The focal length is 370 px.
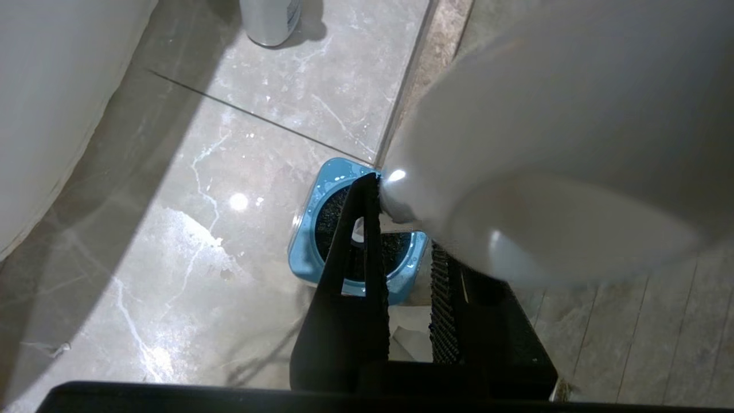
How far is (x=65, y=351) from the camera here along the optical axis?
39.8 centimetres

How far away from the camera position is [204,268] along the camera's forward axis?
43.6 centimetres

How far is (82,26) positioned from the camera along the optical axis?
1.150 feet

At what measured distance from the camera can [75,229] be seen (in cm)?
40.4

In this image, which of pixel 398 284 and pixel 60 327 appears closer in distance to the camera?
pixel 398 284

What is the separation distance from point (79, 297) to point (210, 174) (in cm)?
19.2

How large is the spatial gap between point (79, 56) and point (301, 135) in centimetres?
23.2

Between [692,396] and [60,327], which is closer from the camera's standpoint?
[60,327]

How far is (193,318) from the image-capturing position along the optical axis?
1.415ft

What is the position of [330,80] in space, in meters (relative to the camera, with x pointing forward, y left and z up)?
(0.478, 0.049, 0.163)

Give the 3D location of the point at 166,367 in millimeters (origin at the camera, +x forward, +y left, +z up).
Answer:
(422, 232, -186)

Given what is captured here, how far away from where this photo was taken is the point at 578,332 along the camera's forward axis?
516mm

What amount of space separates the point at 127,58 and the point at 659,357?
820mm

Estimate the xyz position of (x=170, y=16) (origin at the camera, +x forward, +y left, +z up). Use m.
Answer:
(0.439, 0.236, 0.225)

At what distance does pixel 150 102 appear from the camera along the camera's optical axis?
42.8 centimetres

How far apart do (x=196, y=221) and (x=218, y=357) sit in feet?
0.535

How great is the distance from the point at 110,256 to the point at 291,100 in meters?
0.275

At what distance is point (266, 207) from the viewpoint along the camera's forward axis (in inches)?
17.89

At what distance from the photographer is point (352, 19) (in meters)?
0.490

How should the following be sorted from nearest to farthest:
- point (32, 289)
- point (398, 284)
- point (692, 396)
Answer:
point (398, 284)
point (32, 289)
point (692, 396)

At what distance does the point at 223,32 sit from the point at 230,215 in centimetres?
22.4

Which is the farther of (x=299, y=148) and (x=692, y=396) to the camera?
(x=692, y=396)

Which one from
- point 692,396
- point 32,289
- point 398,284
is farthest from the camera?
point 692,396
